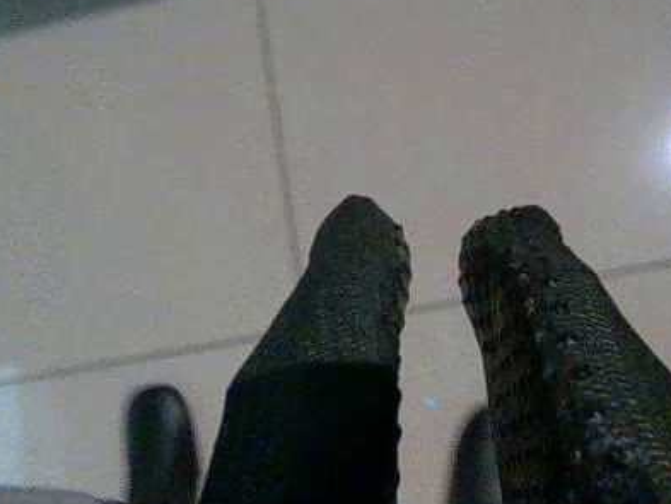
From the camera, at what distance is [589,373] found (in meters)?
0.06

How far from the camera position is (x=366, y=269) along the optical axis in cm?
8.2

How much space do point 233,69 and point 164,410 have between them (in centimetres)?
34.4

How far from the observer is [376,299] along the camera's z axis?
78 millimetres

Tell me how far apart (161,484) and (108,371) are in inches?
4.63

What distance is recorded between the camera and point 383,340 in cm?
7.3

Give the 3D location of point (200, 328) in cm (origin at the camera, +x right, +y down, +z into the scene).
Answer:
(-12.8, 7.2, 68.5)

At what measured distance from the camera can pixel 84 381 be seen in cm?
70.9

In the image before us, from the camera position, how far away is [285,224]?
681 mm

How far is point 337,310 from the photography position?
7.4 centimetres

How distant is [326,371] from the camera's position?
6.7cm

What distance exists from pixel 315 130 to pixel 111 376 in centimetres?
30.8

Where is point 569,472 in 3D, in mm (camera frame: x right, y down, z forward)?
(21, 19, 62)

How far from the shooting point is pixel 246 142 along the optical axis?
2.302 feet

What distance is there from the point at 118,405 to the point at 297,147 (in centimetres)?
30.2

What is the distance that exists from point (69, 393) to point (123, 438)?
0.08 metres

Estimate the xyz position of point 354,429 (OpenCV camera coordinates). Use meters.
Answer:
(0.002, 0.016, 0.065)
